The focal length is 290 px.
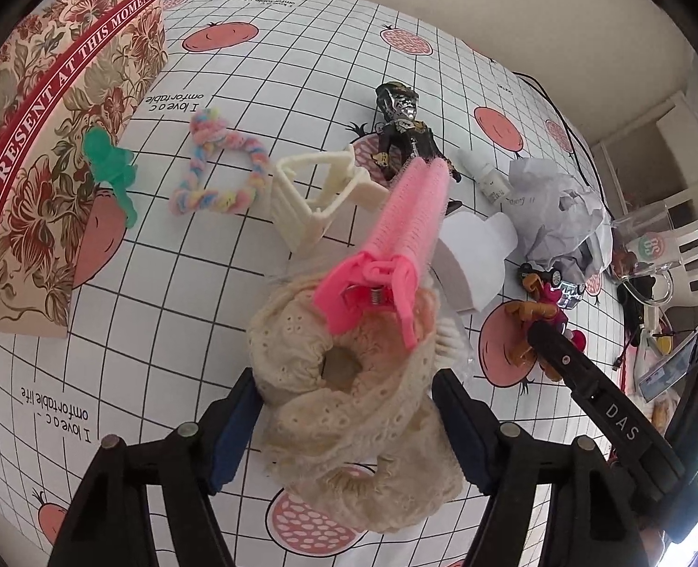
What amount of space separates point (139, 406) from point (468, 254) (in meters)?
0.194

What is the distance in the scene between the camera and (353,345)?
99 millimetres

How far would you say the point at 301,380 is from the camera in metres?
0.092

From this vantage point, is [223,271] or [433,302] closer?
[433,302]

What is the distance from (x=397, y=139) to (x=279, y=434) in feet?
0.559

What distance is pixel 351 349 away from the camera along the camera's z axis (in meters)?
0.099

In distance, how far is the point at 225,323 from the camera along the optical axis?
0.131m

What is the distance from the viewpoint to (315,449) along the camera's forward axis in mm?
76

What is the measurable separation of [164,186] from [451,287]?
175 millimetres

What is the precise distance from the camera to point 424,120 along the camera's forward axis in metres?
0.204

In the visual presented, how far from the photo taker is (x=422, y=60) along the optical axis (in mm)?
233

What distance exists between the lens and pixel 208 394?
0.120 m

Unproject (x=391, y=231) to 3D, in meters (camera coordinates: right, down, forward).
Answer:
(0.015, -0.019, 0.101)

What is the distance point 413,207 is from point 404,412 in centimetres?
7.7

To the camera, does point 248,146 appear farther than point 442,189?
Yes

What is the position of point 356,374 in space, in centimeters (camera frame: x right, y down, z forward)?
(0.2, 3.1, 9.4)

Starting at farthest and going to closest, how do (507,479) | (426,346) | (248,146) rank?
(248,146)
(426,346)
(507,479)

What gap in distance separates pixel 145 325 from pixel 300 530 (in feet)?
0.455

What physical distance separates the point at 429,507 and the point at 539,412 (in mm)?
159

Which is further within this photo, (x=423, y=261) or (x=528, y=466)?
(x=423, y=261)

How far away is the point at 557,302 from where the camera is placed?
16.1 centimetres

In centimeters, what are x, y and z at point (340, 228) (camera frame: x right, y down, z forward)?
(-0.5, -3.1, 15.9)

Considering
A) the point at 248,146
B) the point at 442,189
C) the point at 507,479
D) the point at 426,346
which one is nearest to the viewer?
the point at 507,479
